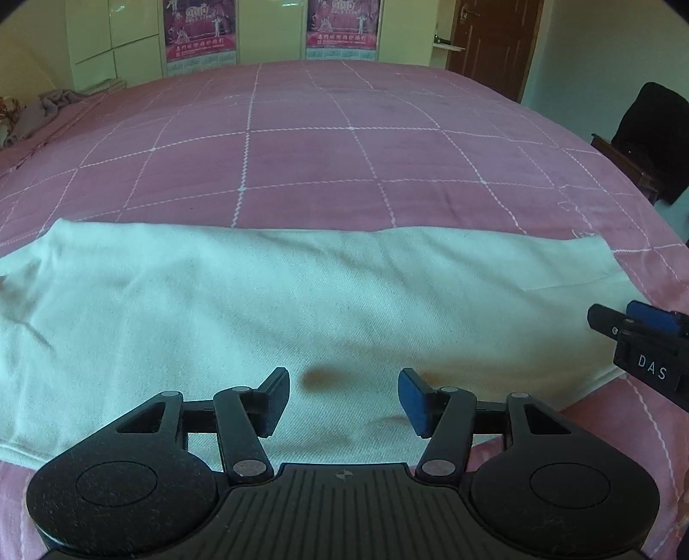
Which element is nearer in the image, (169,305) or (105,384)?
(105,384)

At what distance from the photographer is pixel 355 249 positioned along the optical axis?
25.1 centimetres

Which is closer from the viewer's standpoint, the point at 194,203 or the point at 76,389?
the point at 76,389

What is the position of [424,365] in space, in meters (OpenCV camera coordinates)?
(0.050, 0.043, 0.199)

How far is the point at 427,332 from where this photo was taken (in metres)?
0.21

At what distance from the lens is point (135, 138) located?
0.38m

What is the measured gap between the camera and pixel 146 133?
15.36 inches

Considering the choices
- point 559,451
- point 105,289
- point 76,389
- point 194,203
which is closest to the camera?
point 559,451

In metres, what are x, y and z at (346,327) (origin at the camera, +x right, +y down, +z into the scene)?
(0.000, 0.019, 0.211)

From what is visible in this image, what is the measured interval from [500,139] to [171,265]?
48.8cm

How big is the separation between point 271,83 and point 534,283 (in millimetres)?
656

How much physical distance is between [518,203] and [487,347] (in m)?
0.21

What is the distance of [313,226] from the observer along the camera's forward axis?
0.29 metres

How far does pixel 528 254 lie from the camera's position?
25.8cm

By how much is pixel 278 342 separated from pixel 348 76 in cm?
75.1

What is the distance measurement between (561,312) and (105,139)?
2.269ft

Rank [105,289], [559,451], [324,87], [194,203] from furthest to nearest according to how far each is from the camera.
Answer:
[324,87] → [194,203] → [105,289] → [559,451]

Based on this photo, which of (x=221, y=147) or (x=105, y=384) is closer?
(x=105, y=384)

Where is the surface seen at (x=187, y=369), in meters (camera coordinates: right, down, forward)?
(-0.101, 0.046, 0.184)

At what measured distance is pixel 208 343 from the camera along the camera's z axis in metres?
0.20

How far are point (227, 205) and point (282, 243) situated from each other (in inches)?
4.07

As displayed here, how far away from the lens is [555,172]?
14.96 inches

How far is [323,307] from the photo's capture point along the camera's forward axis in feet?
0.71
